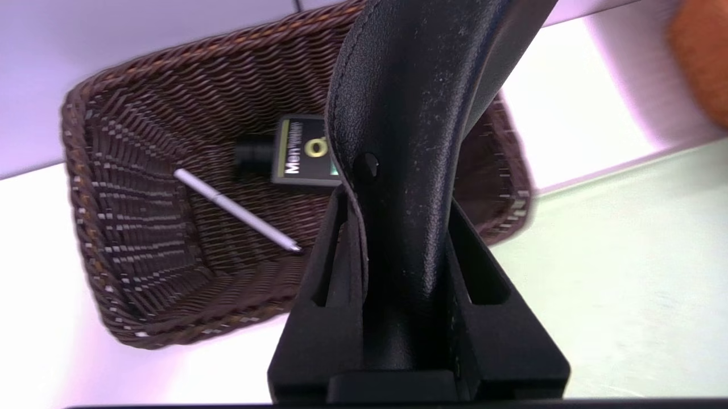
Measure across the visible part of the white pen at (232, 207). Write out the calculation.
True size ~ 13.9 cm
Edges: (175, 170), (300, 252)
Size in the image = sqrt((300 - 175)**2 + (252 - 170)**2) = 149 px
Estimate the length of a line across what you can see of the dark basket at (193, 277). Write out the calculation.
True size ~ 20.4 cm
Edges: (198, 41), (273, 316)
Size in the image = sqrt((273 - 198)**2 + (316 - 41)**2) = 285 px
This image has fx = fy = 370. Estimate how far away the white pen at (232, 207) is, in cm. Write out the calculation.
Depth = focal length * true size / size in the image = 370 * 13.9 / 149 = 34.5 cm
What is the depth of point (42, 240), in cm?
35.0
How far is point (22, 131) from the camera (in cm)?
30.6
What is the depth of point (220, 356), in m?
0.32
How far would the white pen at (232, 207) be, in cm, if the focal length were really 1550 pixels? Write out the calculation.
Depth = focal length * true size / size in the image = 1550 * 13.9 / 149 = 144.6 cm
